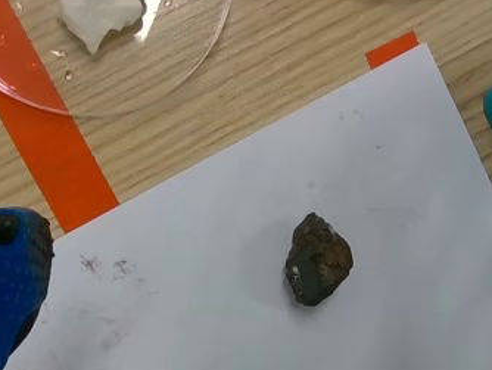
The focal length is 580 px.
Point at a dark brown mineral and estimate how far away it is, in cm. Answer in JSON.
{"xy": [318, 263], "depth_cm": 17.9}
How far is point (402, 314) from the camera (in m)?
0.20
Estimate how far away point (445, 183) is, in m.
0.20
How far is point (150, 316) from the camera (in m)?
0.19
